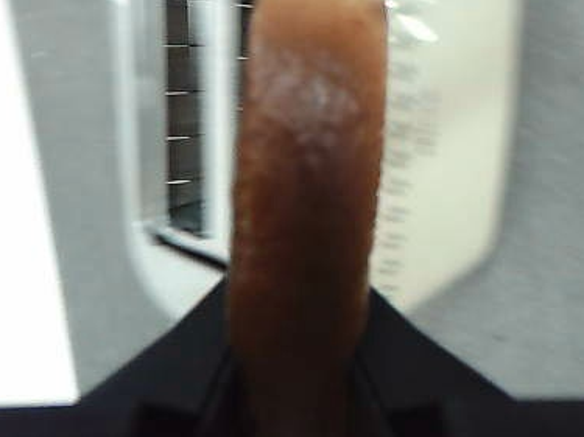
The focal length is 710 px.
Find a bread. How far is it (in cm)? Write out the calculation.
Position in the image: (316, 66)
Edges: (236, 181), (376, 193)
Apparent span = √((376 − 236)² + (193 − 181)²) = 141 px
Actual span ≈ 1.6 cm
Depth = focal length × actual span / apparent span = 710 × 1.6 / 141 = 8.1 cm
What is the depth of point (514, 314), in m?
0.461
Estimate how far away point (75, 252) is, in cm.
78.8
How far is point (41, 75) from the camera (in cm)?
75.8
